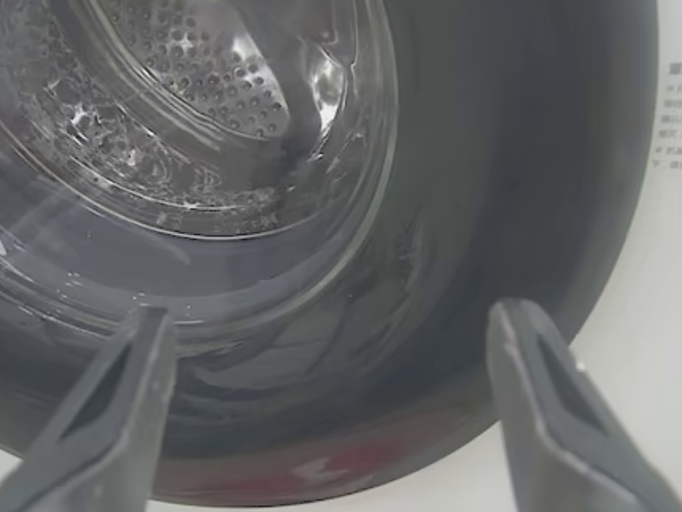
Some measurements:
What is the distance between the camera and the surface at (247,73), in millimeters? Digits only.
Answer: 398
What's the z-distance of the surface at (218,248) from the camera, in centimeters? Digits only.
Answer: 45.5
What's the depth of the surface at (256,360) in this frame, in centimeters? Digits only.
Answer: 44.5
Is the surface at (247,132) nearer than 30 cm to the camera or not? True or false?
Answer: False.
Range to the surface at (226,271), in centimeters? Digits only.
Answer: 45.6
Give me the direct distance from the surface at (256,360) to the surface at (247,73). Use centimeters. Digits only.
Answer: 15.9
